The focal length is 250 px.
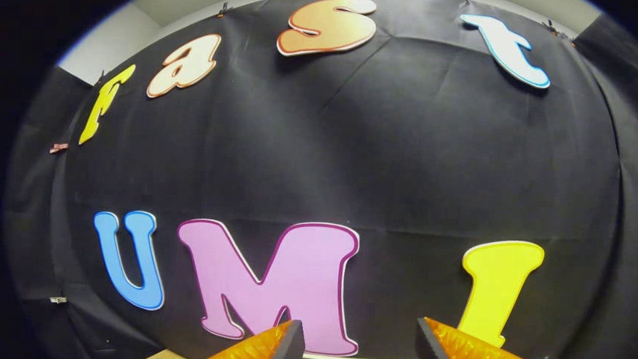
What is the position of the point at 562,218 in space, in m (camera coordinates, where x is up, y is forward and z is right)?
(-0.051, 0.253, 0.424)

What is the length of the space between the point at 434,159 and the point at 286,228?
0.254 meters

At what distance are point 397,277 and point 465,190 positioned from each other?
0.603 feet

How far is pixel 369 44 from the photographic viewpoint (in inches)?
14.61

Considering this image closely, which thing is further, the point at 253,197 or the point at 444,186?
the point at 253,197

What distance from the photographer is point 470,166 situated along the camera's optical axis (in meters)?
0.311

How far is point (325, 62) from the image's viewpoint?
0.386 m

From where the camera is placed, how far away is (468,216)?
303mm

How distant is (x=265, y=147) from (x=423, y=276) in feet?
1.128

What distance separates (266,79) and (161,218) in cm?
37.3

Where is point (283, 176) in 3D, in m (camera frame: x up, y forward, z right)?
(0.006, 0.376, -0.055)

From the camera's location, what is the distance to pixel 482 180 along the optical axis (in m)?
0.304

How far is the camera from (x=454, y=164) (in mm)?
318

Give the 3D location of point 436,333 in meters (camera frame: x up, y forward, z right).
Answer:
(-0.091, 0.090, 0.060)

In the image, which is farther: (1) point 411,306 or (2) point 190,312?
(2) point 190,312

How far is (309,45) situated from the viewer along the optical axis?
15.53 inches

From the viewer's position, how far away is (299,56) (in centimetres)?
40.1

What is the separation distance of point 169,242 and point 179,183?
0.458 feet

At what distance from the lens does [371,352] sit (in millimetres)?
324

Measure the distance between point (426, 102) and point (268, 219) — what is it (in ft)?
1.075

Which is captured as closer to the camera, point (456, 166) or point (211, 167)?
point (456, 166)
